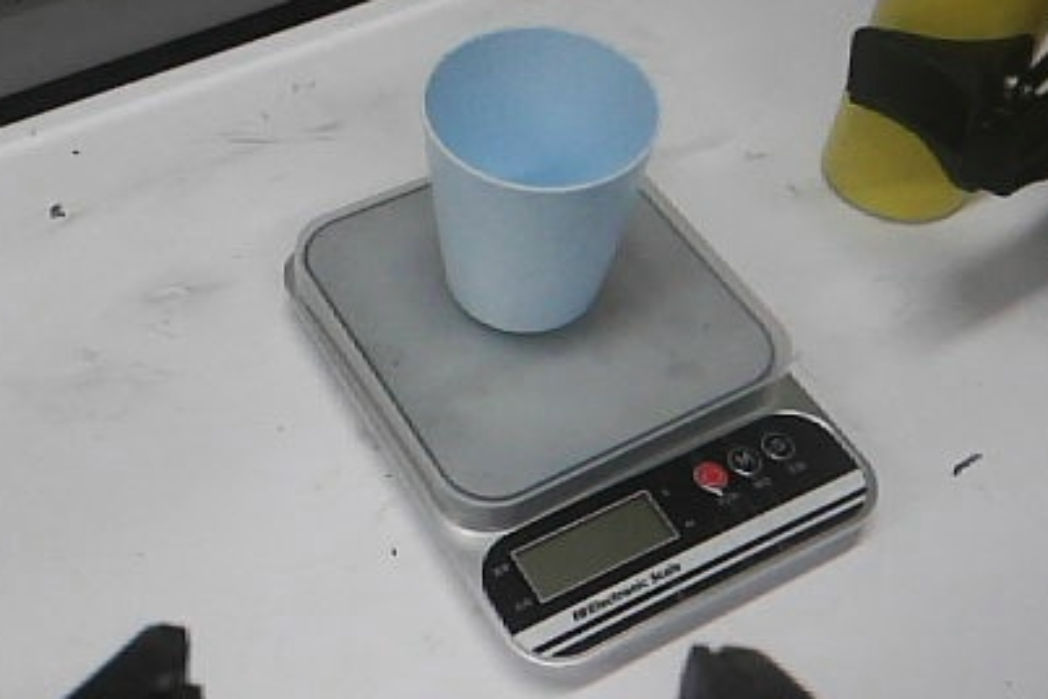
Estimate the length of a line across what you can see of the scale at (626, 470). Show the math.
Physical size ≈ 14.3 cm
Opposite edges: (412, 484), (740, 285)
Size in the image = √((740 - 412)² + (484 - 285)²) = 384 px
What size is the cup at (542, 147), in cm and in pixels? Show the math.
Physical size ≈ 10.0 cm
Opposite edges: (542, 27), (542, 329)
Size in the image = 329 - 27 = 302 px
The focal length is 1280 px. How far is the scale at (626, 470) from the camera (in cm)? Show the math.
Depth = focal length × physical size / size in the image = 1280 × 14.3 / 384 = 47.7 cm
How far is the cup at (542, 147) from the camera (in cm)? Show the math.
Depth = focal length × physical size / size in the image = 1280 × 10.0 / 302 = 42.4 cm
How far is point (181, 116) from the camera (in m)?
0.569
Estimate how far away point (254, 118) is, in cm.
57.0
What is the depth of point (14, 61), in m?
0.551
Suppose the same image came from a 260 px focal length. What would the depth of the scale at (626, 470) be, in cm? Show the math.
Depth = focal length × physical size / size in the image = 260 × 14.3 / 384 = 9.7 cm
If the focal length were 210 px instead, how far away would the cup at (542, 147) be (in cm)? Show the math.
Depth = focal length × physical size / size in the image = 210 × 10.0 / 302 = 7.0 cm
